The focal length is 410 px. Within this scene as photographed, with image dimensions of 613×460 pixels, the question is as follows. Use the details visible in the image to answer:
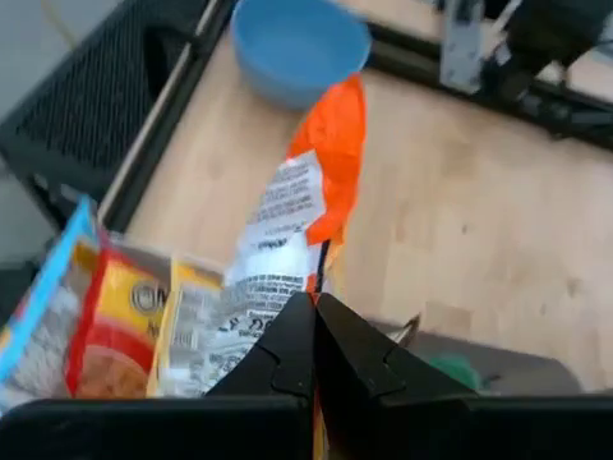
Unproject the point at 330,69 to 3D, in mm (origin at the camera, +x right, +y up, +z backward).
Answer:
(26, 183, -479)

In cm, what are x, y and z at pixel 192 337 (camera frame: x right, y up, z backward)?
(-7.2, -6.8, -25.3)

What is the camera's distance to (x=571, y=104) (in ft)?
1.91

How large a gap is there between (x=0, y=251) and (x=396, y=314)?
1186mm

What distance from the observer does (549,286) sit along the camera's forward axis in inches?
18.27

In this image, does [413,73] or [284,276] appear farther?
[413,73]

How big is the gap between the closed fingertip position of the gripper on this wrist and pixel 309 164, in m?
0.04

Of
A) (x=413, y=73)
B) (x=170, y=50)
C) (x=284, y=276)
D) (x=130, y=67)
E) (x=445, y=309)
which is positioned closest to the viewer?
(x=284, y=276)

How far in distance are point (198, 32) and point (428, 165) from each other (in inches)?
12.09

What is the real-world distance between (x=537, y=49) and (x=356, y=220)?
0.951 ft

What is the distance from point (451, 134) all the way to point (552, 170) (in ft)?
0.45

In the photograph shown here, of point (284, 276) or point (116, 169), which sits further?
point (116, 169)

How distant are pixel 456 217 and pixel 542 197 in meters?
0.12

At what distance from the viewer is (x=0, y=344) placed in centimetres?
20.0

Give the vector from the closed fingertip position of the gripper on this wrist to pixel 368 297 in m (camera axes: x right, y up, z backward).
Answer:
(0.059, -0.045, -0.296)

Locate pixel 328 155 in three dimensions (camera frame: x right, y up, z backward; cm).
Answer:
(0.6, 2.0, -11.4)

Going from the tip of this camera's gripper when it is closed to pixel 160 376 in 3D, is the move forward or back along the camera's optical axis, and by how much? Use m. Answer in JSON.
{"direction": "forward", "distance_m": 0.122}

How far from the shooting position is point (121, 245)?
0.905 feet

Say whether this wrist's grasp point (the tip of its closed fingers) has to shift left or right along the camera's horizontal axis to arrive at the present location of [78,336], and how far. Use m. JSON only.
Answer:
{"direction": "left", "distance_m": 0.130}

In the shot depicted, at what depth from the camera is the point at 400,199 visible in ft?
1.53

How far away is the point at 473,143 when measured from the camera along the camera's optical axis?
1.743ft

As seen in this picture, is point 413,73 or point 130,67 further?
point 130,67

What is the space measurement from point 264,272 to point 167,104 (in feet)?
1.24

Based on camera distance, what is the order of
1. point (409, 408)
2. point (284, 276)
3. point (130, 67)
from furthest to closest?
point (130, 67), point (284, 276), point (409, 408)

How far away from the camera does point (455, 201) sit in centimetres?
48.4

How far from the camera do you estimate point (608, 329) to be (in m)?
0.46

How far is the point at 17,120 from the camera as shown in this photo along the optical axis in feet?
2.26
